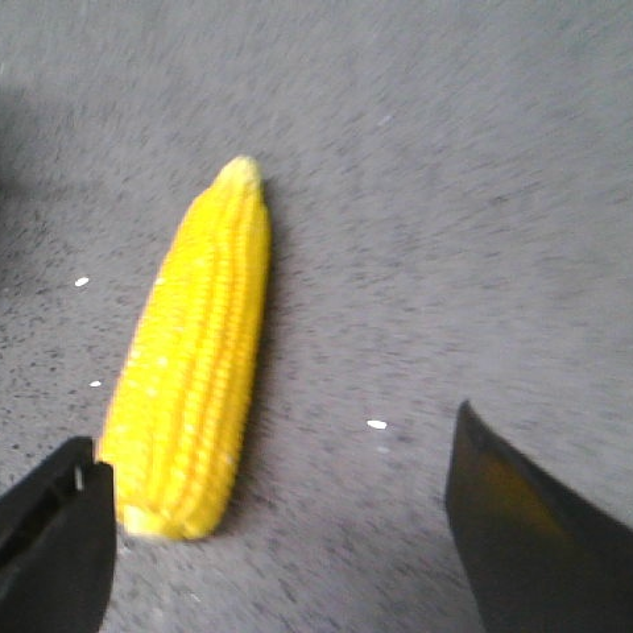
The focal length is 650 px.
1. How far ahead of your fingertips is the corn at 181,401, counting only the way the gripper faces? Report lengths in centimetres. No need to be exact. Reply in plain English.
The corn at 181,401 lies ahead of the gripper tips, along the gripper axis, by 11 centimetres.
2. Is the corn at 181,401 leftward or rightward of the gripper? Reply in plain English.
To bring the tool in line with the corn at 181,401, nudge it left.
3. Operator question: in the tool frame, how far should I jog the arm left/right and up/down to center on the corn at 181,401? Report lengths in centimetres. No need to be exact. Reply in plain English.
To center the corn at 181,401 on the tool axis, the gripper moves 3 centimetres to the left and 5 centimetres down.
